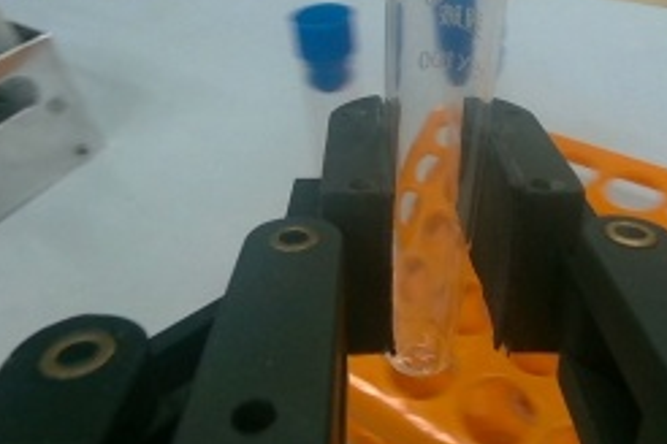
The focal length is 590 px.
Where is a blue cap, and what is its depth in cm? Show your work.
Location: (324, 23)
Endpoints: (321, 3), (329, 90)
Apparent span = sqrt((329 - 321)^2 + (90 - 3)^2) = 87 px
Real span ≈ 2.2 cm
Distance = focal length * real span / apparent span = 590 * 2.2 / 87 = 14.9 cm
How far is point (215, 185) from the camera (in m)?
0.301
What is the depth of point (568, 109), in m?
0.307
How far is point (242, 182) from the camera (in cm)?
29.9
